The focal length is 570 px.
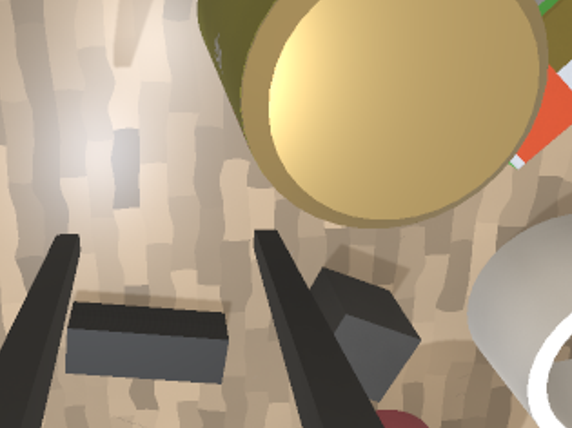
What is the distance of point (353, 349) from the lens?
0.254 m

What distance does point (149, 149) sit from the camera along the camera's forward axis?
0.233 m

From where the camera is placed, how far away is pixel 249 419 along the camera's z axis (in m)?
0.310

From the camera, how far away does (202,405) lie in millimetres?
300

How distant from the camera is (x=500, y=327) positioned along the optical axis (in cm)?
27.6

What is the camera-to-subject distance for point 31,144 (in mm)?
220

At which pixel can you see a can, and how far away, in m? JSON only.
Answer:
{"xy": [374, 68], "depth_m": 0.096}

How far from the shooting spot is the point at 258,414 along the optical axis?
30.9 centimetres

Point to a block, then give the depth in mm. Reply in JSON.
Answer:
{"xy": [146, 343], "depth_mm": 252}

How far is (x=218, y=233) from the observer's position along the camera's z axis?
25.7 cm
